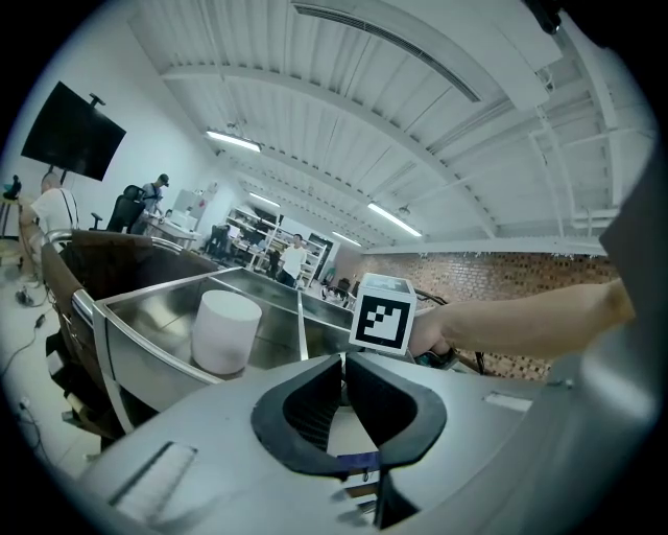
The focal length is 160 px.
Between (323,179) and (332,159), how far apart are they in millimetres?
511

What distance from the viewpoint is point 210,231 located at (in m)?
3.514

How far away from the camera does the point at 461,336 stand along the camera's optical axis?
15.4 cm

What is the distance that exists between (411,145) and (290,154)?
2.183 meters

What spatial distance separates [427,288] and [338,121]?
2.989 m

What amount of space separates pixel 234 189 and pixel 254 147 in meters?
2.553

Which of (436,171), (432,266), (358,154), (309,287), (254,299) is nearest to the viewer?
(254,299)

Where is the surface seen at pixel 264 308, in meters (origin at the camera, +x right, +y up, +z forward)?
(-0.139, -0.080, 0.287)

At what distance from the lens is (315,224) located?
4.041m

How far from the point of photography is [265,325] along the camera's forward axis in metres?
0.289

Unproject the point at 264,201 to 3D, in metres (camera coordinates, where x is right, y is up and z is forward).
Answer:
(-1.946, 1.827, 3.913)

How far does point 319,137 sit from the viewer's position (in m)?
1.878

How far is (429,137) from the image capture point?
121.9cm

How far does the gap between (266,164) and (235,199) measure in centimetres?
166.5

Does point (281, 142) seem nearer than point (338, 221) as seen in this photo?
Yes

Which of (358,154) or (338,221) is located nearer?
(358,154)

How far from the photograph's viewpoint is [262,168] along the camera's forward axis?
3299mm

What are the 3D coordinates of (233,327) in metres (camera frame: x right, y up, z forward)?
(-0.114, -0.067, 0.151)

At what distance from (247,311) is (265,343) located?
135 mm

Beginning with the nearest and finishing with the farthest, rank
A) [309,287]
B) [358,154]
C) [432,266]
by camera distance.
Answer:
[358,154], [432,266], [309,287]

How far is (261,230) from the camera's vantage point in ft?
12.728

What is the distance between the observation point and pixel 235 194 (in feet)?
12.764

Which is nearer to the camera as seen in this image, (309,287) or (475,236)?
(475,236)
